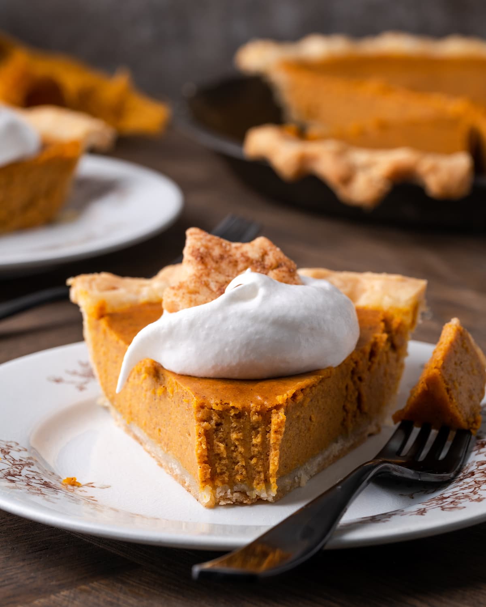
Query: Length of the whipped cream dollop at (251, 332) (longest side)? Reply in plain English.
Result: Roughly 0.077 meters at its longest.
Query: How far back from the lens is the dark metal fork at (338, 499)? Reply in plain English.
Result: 0.357 meters.
